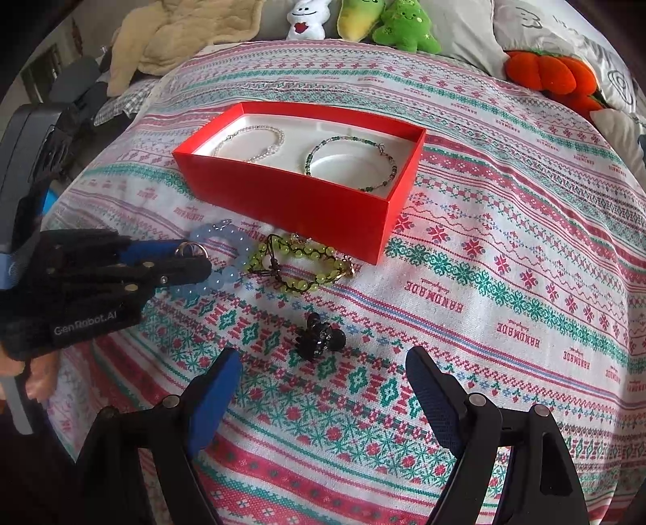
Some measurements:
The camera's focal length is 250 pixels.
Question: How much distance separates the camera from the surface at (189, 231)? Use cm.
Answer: approx. 19.1 cm

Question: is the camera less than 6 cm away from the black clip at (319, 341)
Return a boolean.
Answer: false

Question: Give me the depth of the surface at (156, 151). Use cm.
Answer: approx. 23.4 cm

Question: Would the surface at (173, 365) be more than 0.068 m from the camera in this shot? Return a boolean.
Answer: true

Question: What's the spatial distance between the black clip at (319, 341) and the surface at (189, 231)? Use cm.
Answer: approx. 15.2 cm

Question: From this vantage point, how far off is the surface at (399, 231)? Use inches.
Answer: approx. 6.8 in

